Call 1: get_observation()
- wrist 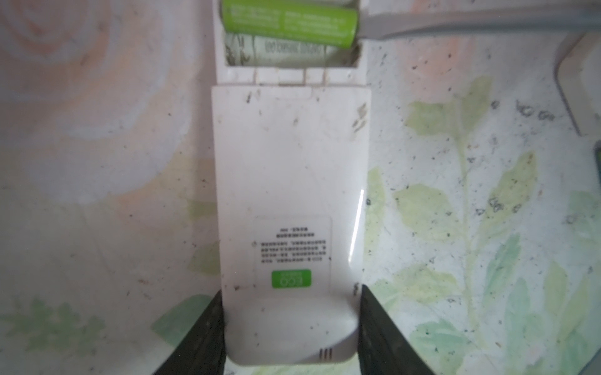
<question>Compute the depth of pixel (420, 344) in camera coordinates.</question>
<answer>0.129 m</answer>
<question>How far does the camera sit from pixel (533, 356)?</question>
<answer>0.156 m</answer>
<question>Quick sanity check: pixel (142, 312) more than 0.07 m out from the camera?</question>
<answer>yes</answer>
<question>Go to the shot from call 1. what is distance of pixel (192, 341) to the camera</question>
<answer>0.066 m</answer>
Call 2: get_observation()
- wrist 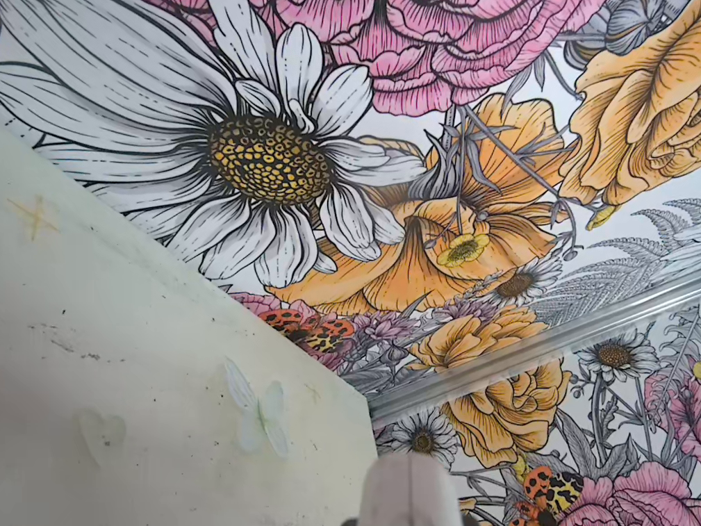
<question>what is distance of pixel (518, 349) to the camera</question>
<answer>0.801 m</answer>
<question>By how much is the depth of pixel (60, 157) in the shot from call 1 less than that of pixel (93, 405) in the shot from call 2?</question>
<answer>0.238 m</answer>
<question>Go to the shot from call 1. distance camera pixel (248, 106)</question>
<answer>0.069 m</answer>
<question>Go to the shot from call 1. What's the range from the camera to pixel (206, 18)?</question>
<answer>0.079 m</answer>
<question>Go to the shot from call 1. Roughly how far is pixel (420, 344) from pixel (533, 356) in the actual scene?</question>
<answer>0.106 m</answer>
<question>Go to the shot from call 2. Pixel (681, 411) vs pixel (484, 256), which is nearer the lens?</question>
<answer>pixel (484, 256)</answer>
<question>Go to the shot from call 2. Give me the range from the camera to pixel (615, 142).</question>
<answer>0.458 m</answer>
